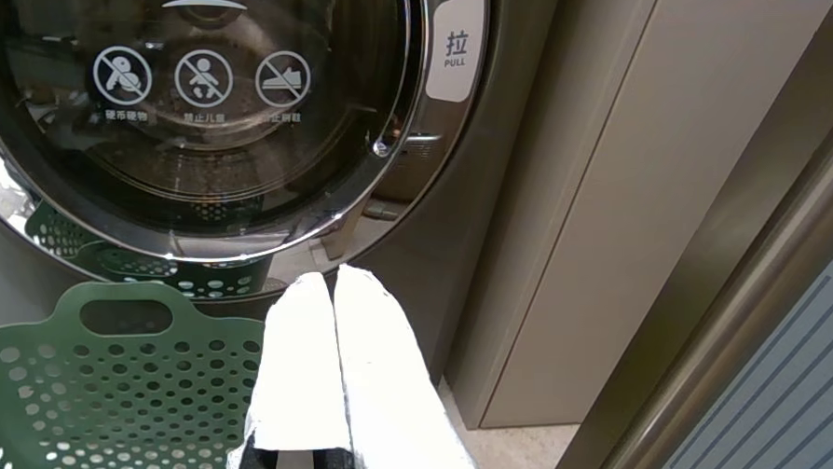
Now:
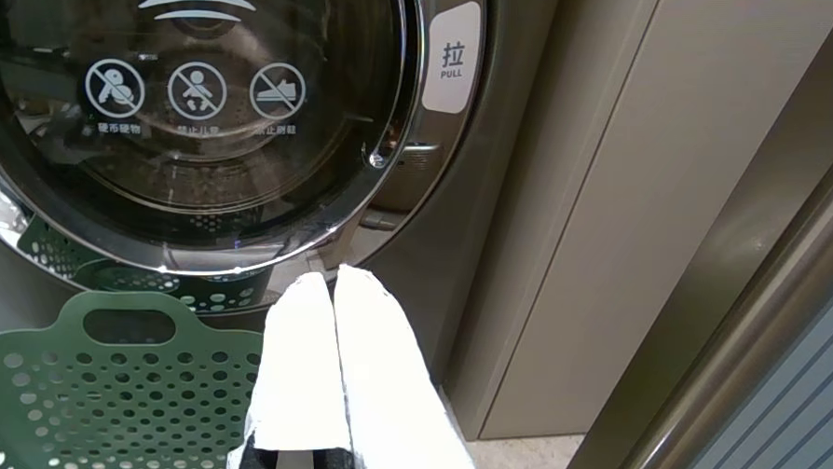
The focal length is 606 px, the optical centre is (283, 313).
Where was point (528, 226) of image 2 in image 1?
[529, 216]
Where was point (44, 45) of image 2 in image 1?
[52, 33]
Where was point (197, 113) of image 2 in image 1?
[203, 100]
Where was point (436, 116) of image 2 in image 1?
[440, 104]
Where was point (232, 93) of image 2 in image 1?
[237, 83]
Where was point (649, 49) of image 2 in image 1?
[649, 40]
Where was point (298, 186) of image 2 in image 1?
[301, 174]
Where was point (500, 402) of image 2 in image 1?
[500, 392]
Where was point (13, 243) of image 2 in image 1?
[20, 228]
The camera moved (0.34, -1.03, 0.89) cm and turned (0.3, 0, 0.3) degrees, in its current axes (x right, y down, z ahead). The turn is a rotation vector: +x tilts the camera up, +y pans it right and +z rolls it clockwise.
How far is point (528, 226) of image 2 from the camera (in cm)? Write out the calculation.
Same point in image 1: (529, 216)
Lens distortion: small
With the camera's turn undone = (529, 216) rotated by (-0.3, 0, -0.3) degrees = (528, 218)
Parallax in y = 218 - 226 = -8 px, too small to triangulate
Depth by eye ~ 71.1 cm
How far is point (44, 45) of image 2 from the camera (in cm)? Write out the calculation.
Same point in image 1: (52, 33)
Lens distortion: small
With the camera's turn undone = (52, 33) rotated by (-0.3, 0, -0.3) degrees = (51, 38)
Parallax in x = 51 - 44 = 7 px, too small to triangulate
Depth by eye ~ 51.8 cm
